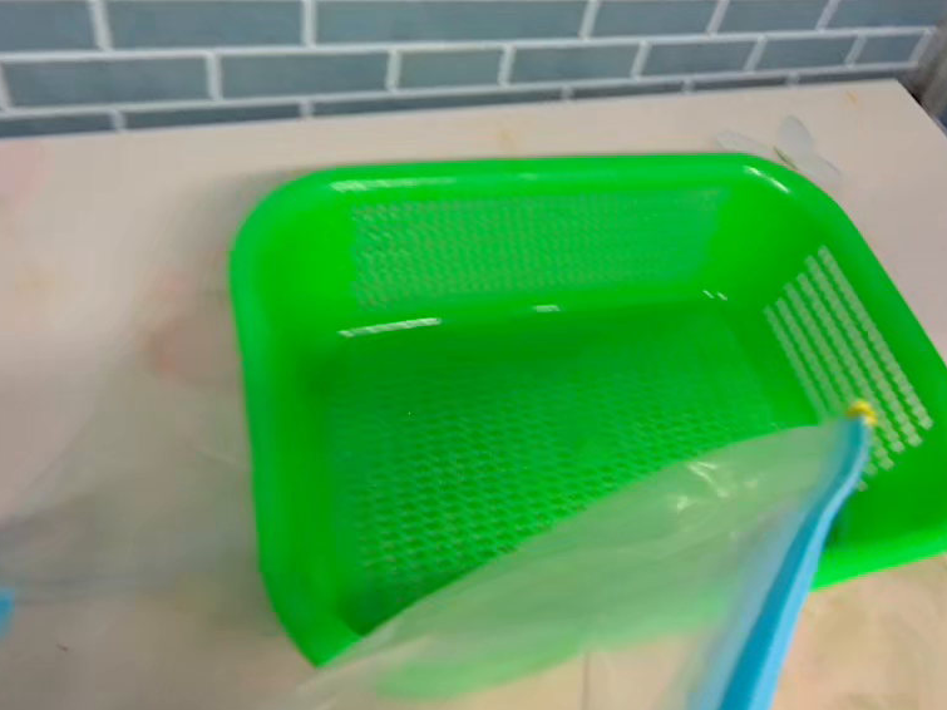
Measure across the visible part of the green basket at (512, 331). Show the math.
Physical size: about 35.8 cm
Edges: (250, 428), (918, 324)
Size in pixels = sqrt((918 - 250)^2 + (428 - 324)^2) = 676 px
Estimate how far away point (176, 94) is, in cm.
56.8
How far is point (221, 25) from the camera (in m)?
0.548
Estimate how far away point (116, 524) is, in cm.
41.3
